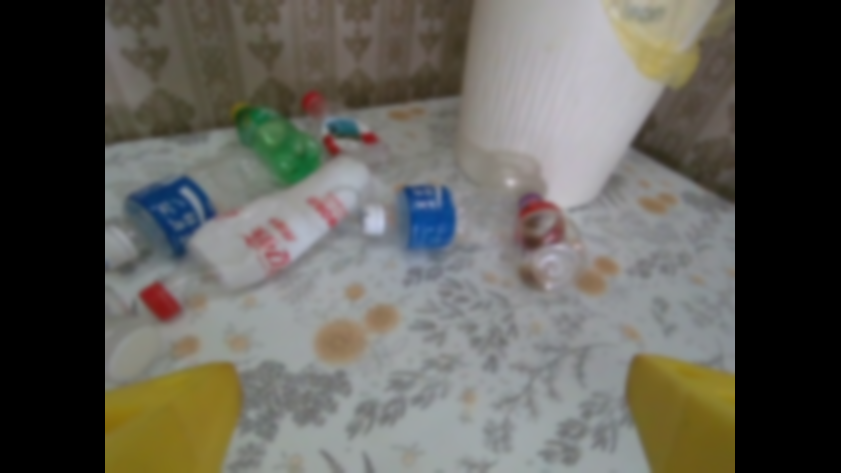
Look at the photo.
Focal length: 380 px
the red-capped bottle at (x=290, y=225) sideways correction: 12.3 centimeters left
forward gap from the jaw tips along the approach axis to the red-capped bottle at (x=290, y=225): 24.8 centimeters
